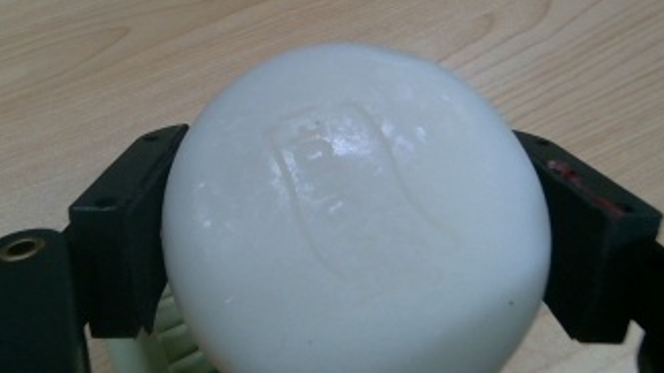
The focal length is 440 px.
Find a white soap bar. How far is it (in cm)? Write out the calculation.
Position in the image: (357, 226)
Edge pixels: (164, 208), (545, 208)
Size in the image = 545 − 164 = 381 px
Actual size ≈ 6.2 cm
Distance = focal length × actual size / size in the image = 440 × 6.2 / 381 = 7.2 cm
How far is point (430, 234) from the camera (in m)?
0.065
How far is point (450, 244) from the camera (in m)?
0.065
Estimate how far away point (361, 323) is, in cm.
6.1
